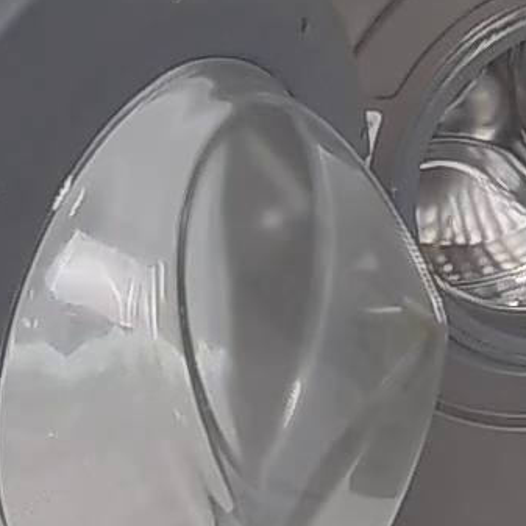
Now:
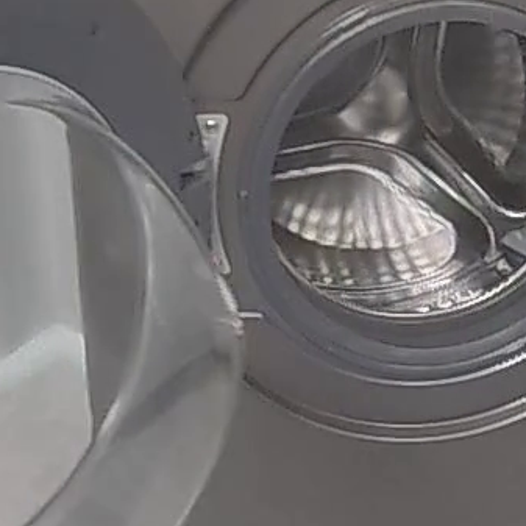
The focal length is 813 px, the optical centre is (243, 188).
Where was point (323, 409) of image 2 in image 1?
[455, 401]
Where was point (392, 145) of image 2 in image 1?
[487, 142]
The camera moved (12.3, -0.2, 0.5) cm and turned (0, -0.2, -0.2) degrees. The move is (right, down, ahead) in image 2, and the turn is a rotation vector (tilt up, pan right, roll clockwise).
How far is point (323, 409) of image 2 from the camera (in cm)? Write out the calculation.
Same point in image 1: (455, 401)
Lens distortion: too large to triangulate
Depth by eye: about 70.4 cm
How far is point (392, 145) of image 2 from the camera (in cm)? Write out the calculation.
Same point in image 1: (487, 142)
Lens distortion: too large to triangulate
Depth by eye: about 92.9 cm
